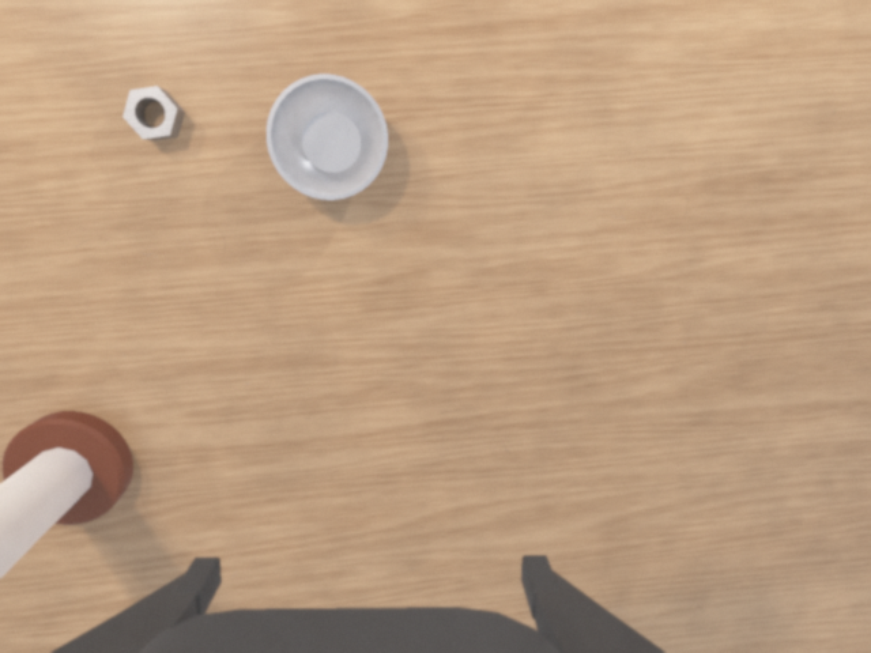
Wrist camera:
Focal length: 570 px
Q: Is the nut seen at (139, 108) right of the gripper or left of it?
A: Left
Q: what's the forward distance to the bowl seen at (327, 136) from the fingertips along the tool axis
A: 30.5 cm
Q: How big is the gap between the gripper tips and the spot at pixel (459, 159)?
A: 34.5 cm
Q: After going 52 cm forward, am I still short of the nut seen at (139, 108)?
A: No
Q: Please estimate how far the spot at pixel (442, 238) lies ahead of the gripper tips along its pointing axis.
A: 31.6 cm
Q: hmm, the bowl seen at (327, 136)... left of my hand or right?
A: Left
